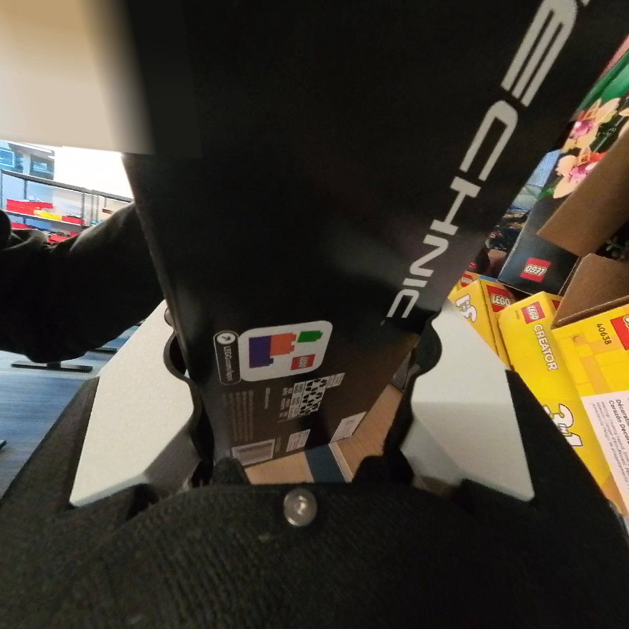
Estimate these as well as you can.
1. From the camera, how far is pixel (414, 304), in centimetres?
approximately 9.9 centimetres
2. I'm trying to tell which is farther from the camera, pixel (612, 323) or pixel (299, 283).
pixel (612, 323)
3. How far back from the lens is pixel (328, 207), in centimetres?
approximately 6.4 centimetres
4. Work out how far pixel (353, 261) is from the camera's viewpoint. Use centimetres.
approximately 7.7 centimetres
